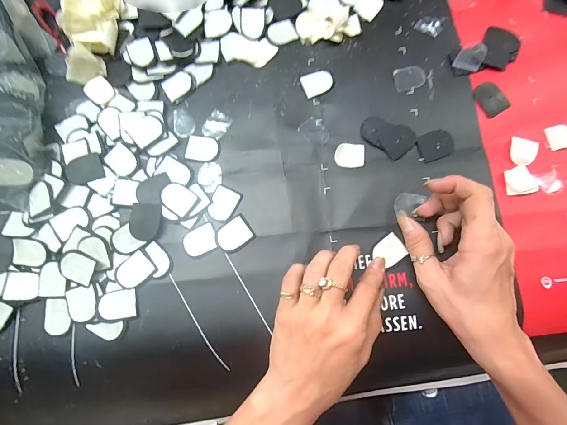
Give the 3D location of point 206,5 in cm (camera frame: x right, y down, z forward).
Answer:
(-8.1, -21.7, 32.8)

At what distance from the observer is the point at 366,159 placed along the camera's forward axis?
0.996 ft

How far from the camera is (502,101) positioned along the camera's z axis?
1.019 feet

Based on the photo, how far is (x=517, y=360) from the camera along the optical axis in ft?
0.747

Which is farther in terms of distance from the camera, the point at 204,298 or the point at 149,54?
the point at 149,54

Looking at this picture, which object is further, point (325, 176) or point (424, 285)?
point (325, 176)

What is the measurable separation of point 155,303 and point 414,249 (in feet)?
0.766

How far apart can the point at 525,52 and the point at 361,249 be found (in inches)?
10.46

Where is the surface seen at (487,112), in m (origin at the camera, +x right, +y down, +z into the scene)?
(0.201, -0.098, 0.309)

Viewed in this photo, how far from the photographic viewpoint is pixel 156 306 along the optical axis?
28.1 centimetres

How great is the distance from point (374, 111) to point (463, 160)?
9.7 cm

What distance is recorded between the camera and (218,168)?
306mm

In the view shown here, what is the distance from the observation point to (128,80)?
1.057 feet

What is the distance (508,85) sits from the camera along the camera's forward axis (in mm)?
313

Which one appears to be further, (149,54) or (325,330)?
(149,54)

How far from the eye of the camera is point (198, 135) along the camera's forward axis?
0.314 meters

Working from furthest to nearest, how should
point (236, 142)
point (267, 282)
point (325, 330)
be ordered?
1. point (236, 142)
2. point (267, 282)
3. point (325, 330)

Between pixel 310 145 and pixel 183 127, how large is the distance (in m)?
0.128

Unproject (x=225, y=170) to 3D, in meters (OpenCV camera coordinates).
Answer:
(-0.057, -0.041, 0.306)

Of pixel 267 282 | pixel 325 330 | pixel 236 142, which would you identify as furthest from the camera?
pixel 236 142

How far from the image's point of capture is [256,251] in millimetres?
288

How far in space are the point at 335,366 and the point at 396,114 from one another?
238 mm

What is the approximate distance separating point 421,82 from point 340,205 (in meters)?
0.151
